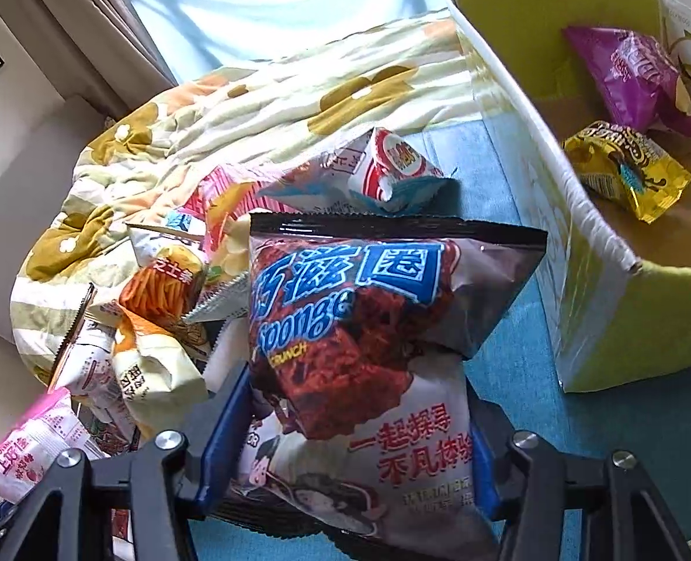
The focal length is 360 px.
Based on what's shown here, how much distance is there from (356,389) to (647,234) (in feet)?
0.766

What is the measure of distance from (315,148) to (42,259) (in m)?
0.840

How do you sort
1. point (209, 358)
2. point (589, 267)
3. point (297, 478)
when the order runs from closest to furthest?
1. point (297, 478)
2. point (589, 267)
3. point (209, 358)

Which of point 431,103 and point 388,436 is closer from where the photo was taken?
point 388,436

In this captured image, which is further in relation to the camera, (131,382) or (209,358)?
(209,358)

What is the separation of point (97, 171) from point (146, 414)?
111.2cm

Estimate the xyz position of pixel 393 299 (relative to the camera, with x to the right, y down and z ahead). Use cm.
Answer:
(1.1, 0.5, 8.5)

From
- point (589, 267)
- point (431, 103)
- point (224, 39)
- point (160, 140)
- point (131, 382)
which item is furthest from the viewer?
point (224, 39)

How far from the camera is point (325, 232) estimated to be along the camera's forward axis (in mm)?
107

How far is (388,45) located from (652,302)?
0.984 metres

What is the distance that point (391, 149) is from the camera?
0.228m

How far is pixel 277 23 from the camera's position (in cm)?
120.1

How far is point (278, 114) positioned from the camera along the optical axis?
83.5 centimetres

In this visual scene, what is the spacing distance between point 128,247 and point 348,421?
0.915m

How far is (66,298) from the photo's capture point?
72.3 cm

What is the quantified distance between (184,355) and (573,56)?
1.380 feet

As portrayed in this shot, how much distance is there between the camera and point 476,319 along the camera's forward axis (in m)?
0.092

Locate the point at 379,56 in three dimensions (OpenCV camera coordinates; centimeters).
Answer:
(8.9, -58.4, 80.0)

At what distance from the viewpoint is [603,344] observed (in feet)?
0.363

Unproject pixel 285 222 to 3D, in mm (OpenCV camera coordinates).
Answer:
(-19, -19, 114)

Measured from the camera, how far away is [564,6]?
0.206m

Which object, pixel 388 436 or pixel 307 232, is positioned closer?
pixel 388 436

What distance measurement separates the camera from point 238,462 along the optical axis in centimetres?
8.3
